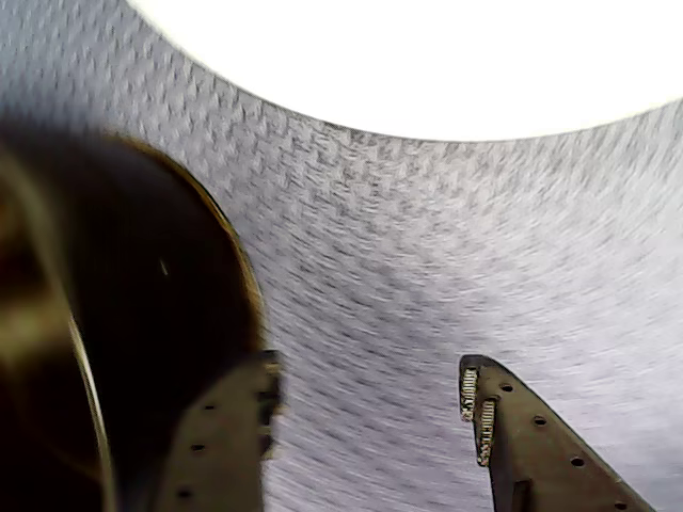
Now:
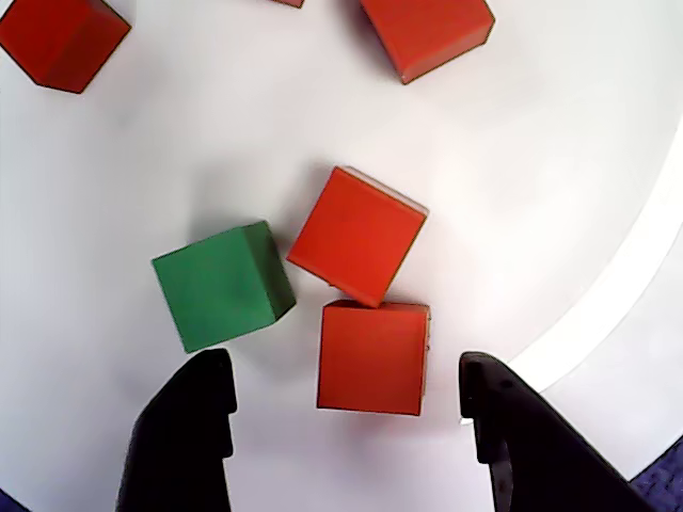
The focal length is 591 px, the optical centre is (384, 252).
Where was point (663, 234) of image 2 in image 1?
out of view
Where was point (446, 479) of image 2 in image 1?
out of view
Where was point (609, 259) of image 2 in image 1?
out of view
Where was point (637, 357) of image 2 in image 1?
out of view
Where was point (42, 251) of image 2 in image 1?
out of view
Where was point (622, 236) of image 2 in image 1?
out of view
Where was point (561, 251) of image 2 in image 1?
out of view
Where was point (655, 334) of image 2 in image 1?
out of view
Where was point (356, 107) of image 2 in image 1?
out of view
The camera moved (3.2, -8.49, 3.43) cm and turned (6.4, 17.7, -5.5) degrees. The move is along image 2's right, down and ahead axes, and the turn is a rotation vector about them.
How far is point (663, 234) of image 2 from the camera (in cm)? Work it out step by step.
In image 1: out of view, so can't triangulate
Estimated depth ≈ 14.0 cm
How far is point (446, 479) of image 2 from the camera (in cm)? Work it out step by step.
In image 1: out of view, so can't triangulate
Estimated depth ≈ 14.4 cm
